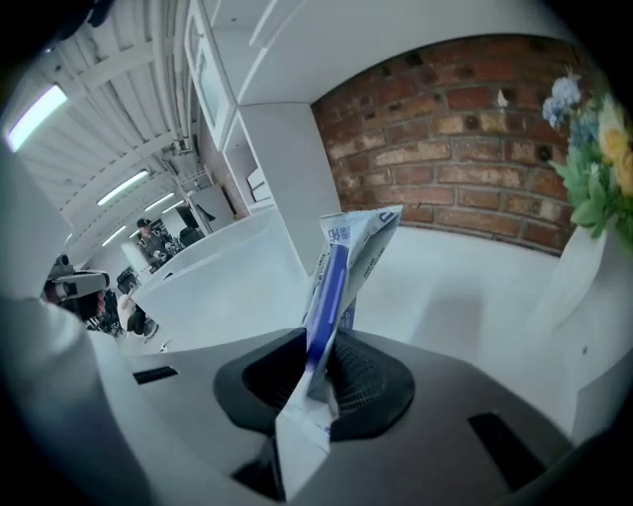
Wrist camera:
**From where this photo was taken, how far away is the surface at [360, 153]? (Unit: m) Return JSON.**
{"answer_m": 0.42}

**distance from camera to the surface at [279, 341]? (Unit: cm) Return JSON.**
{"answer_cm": 8}

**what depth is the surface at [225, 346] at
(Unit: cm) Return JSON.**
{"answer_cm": 6}

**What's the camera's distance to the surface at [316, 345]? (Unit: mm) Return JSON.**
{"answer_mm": 93}

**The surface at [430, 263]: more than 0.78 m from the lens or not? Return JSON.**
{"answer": false}

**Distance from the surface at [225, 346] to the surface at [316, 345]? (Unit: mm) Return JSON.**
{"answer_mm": 58}

